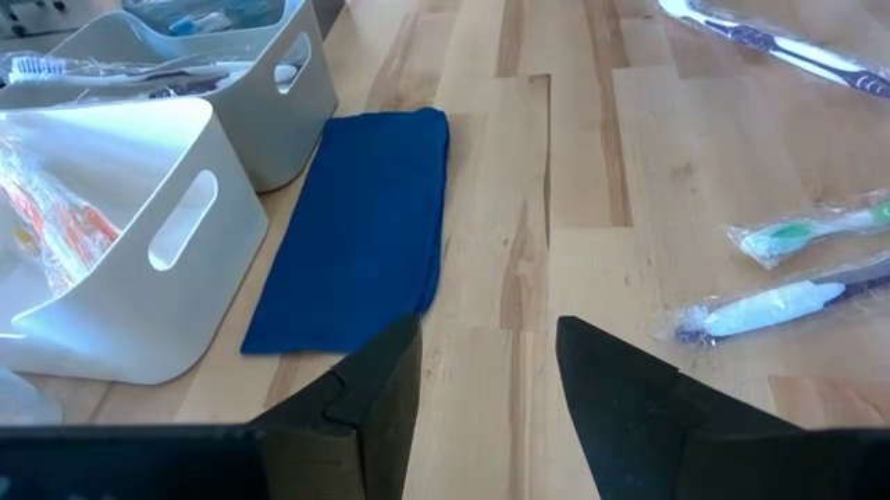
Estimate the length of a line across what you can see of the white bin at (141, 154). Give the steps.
Actual size ≈ 15.3 cm
Edges: (133, 103), (133, 382)
Apparent size = 382 - 103 = 279 px
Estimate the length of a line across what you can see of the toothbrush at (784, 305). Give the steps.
Actual size ≈ 1.4 cm
Edges: (780, 288), (788, 321)
Apparent size = √((788 - 780)² + (321 - 288)²) = 34 px
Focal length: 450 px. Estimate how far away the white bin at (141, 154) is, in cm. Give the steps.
Distance from the camera = focal length · actual size / apparent size = 450 · 15.3 / 279 = 24.7 cm
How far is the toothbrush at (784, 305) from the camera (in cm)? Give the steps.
Distance from the camera = focal length · actual size / apparent size = 450 · 1.4 / 34 = 18.5 cm
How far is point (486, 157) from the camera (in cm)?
29.3
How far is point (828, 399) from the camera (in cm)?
17.0
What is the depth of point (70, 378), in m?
0.241
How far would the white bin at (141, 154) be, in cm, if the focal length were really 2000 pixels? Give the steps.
Distance from the camera = focal length · actual size / apparent size = 2000 · 15.3 / 279 = 109.7 cm
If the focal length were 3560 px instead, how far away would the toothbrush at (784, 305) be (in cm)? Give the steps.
Distance from the camera = focal length · actual size / apparent size = 3560 · 1.4 / 34 = 146.6 cm
